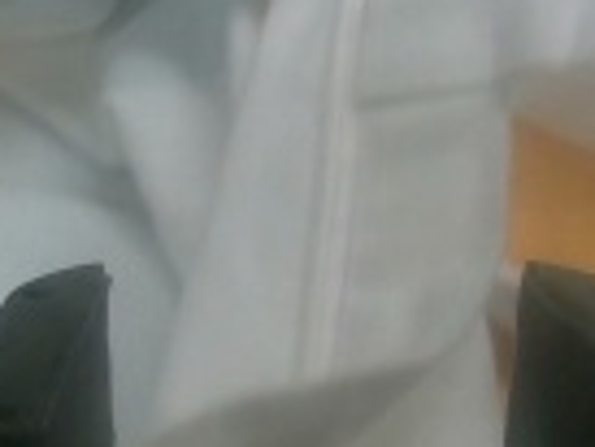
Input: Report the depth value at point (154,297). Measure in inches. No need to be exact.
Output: 8 inches
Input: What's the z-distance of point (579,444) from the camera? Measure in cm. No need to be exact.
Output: 9 centimeters
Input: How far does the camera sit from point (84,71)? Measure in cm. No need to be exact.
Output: 23 centimeters
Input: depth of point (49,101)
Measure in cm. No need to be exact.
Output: 23 centimeters
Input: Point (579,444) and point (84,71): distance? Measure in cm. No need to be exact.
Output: 17 centimeters
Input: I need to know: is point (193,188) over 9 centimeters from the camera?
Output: yes
